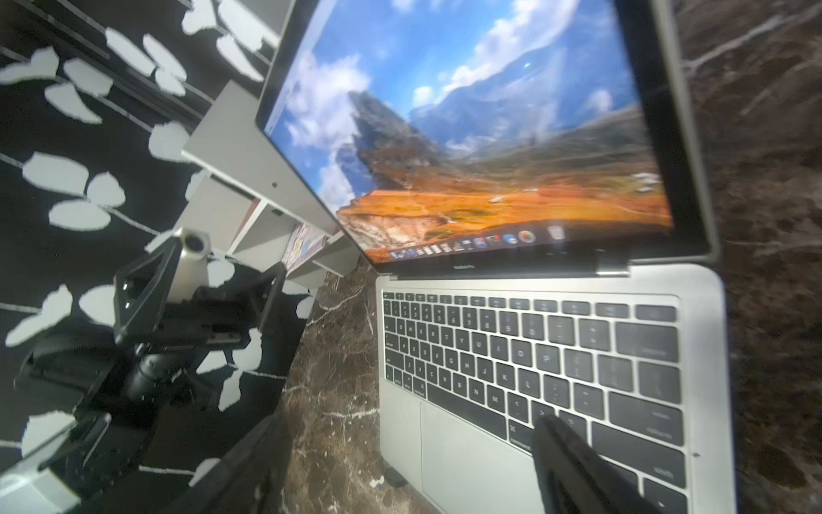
Looking at this frame, should the TCP go left to align with the laptop?
No
Distance from the jaw tips to the laptop along the approach axis?
106 mm
